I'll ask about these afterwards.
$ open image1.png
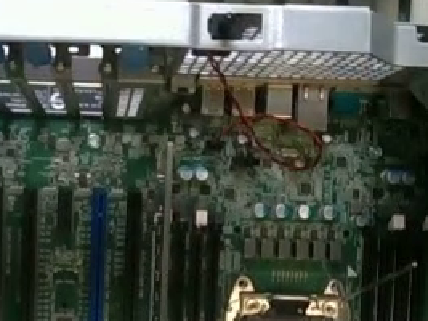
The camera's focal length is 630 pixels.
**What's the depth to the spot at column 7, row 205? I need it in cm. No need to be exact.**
Approximately 37 centimetres.

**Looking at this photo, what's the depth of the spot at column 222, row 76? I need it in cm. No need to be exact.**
Approximately 36 centimetres.

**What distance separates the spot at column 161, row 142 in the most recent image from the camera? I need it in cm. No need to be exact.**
Approximately 39 centimetres.

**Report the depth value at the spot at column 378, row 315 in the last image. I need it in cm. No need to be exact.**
Approximately 40 centimetres.

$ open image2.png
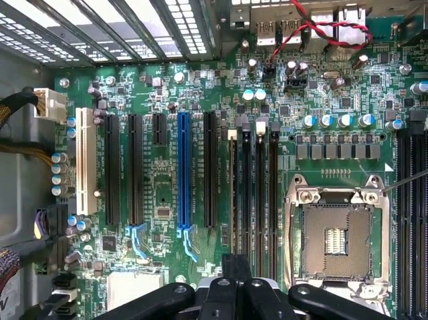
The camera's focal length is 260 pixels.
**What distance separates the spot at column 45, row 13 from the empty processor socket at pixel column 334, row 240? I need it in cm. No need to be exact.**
Approximately 24 centimetres.

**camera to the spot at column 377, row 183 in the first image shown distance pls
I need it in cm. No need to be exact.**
Approximately 41 centimetres.

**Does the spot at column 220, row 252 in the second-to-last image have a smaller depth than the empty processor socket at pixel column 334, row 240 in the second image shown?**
No.

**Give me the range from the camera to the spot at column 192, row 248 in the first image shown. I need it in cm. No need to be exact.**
Approximately 38 centimetres.

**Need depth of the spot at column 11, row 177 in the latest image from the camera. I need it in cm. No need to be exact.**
Approximately 19 centimetres.

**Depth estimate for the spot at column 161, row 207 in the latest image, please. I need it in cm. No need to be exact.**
Approximately 22 centimetres.

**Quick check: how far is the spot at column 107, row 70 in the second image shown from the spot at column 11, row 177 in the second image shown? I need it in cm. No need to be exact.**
Approximately 11 centimetres.

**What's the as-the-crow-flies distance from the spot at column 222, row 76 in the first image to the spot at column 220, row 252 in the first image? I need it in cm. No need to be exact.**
Approximately 11 centimetres.

